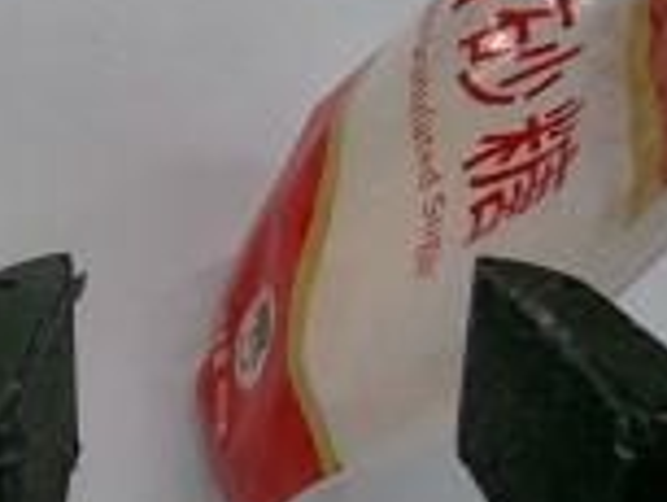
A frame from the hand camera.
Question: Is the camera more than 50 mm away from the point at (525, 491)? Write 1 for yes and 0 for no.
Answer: 1

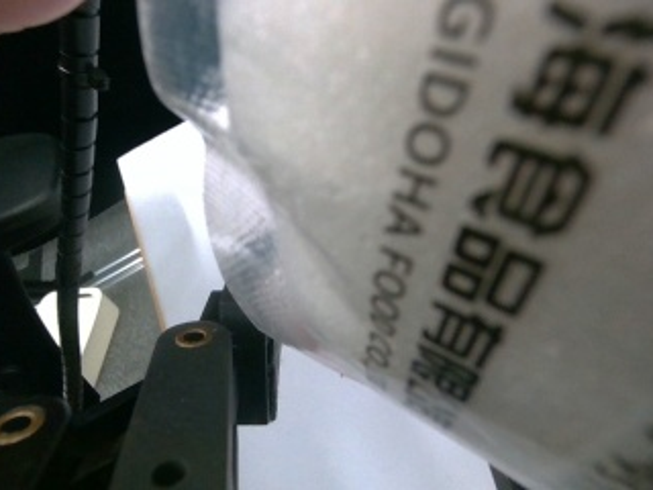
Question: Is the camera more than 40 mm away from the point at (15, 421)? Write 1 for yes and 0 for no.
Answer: 1

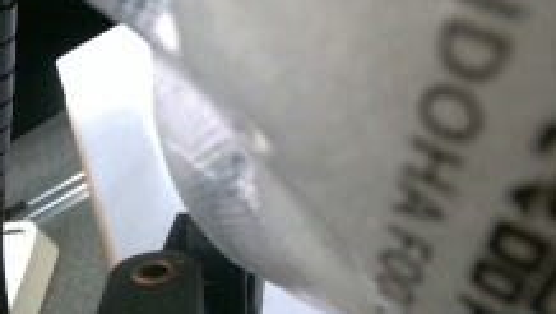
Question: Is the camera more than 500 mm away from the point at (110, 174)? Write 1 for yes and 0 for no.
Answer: 0

